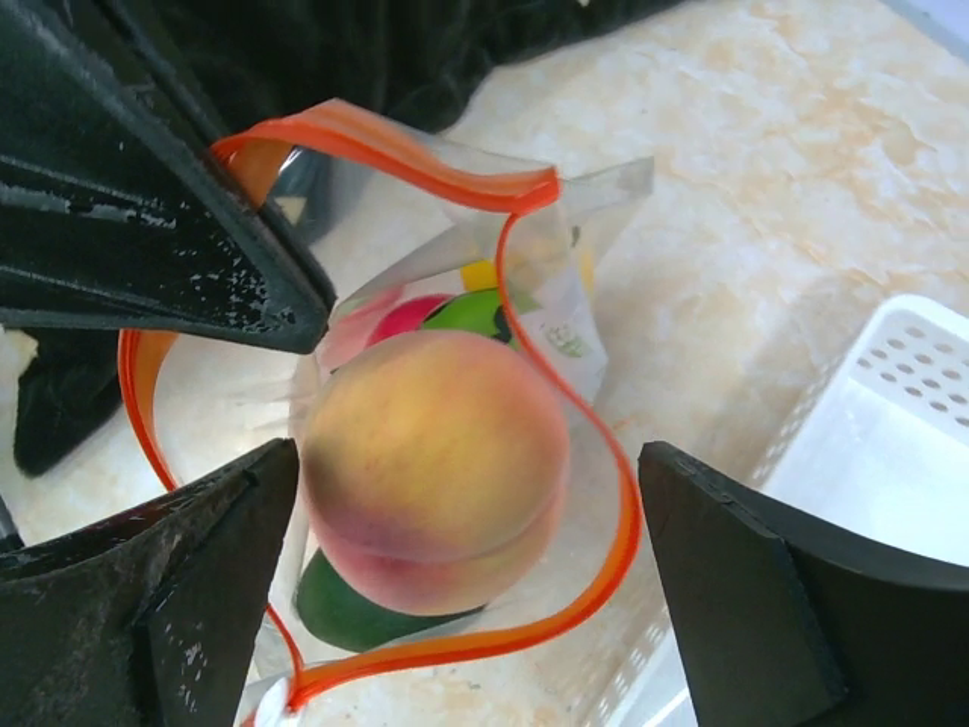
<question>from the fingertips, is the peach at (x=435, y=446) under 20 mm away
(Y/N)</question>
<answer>Y.</answer>
